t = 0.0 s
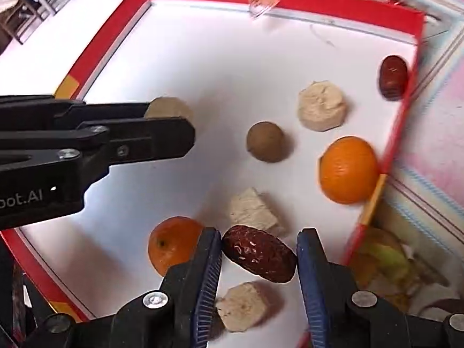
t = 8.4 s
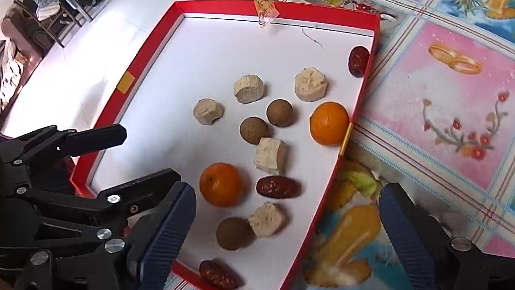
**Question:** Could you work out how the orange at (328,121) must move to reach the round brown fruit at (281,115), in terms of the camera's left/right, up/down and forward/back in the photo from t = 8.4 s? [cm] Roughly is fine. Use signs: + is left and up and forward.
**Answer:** 3, 0, 3

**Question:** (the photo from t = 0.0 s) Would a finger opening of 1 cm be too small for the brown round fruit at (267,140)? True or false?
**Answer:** true

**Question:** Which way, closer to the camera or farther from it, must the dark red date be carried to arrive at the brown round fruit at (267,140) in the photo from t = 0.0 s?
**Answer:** farther

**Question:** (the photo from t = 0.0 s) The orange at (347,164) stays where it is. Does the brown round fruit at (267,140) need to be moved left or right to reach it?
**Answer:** right

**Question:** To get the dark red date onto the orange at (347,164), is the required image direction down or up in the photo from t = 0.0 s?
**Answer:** up

